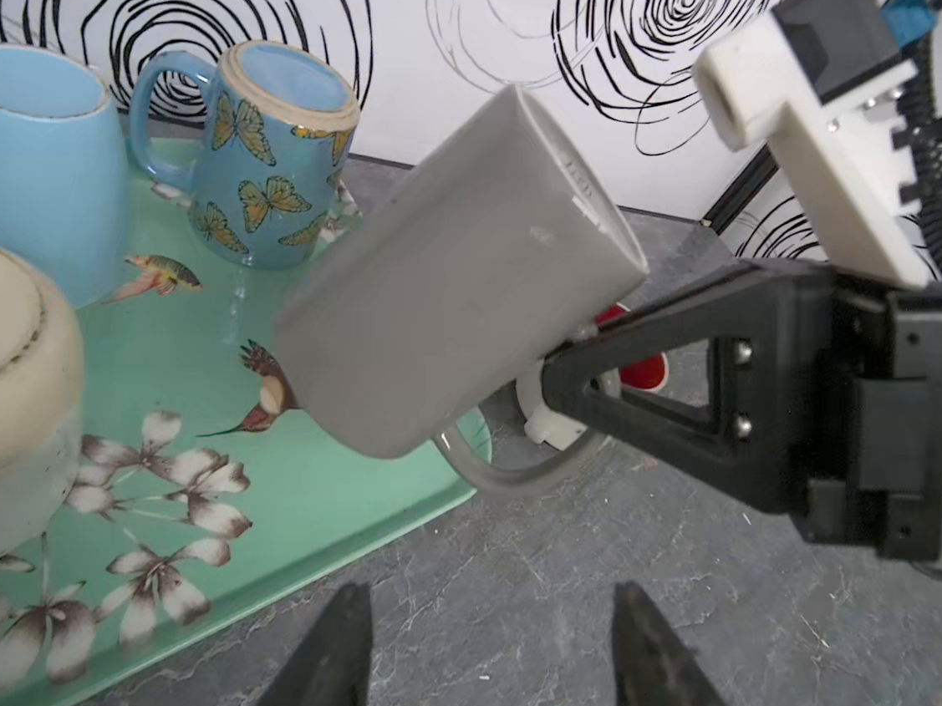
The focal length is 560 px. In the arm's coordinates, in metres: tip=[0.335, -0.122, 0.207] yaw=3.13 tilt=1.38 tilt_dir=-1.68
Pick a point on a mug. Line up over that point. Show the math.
Mug: pixel (458, 288)
Going straight down, the gripper lands: below the image
Error right in the image ≈ -0.002 m
Error up in the image ≈ 0.092 m
Image right, in the arm's axes = (cos(yaw), sin(yaw)) = (cos(3.13), sin(3.13)) = (-1.000, 0.012)
Image up, in the arm's axes = (-sin(yaw), cos(yaw)) = (-0.012, -1.000)
Move = error right × image right + error up × image up = -0.002 × (-1.000, 0.012) + 0.092 × (-0.012, -1.000) = (0.001, -0.092) m
Target = tip + move = (0.335, -0.122) + (0.001, -0.092) = (0.336, -0.214) m
Distance to move = √(0.001² + (-0.092)²) = 0.092 m
Lined up to begin with (within 0.02 m)? 0.092 ≥ 0.02, so no
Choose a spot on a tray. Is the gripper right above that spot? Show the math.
Tray: pixel (303, 497)
Going straight down, the gripper lands: below the image
Error right in the image ≈ -0.010 m
Error up in the image ≈ 0.125 m
Image right, in the arm's axes = (cos(yaw), sin(yaw)) = (cos(3.13), sin(3.13)) = (-1.000, 0.012)
Image up, in the arm's axes = (-sin(yaw), cos(yaw)) = (-0.012, -1.000)
Move = error right × image right + error up × image up = -0.010 × (-1.000, 0.012) + 0.125 × (-0.012, -1.000) = (0.009, -0.125) m
Target = tip + move = (0.335, -0.122) + (0.009, -0.125) = (0.344, -0.247) m
Distance to move = √(0.009² + (-0.125)²) = 0.125 m
Lined up (within 0.02 m)? 0.125 ≥ 0.02, so no
